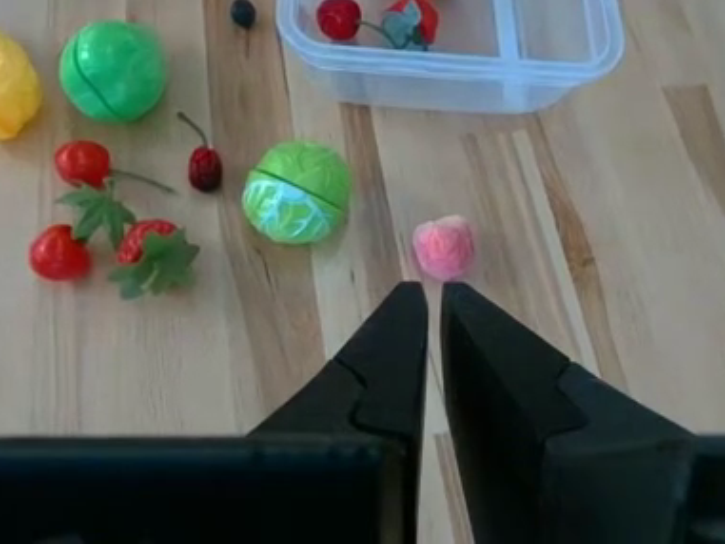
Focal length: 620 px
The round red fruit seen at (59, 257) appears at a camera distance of 28.4 cm.
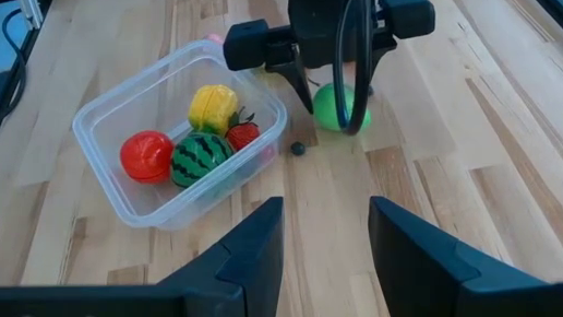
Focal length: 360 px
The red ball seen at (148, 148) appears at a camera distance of 34.4 cm.
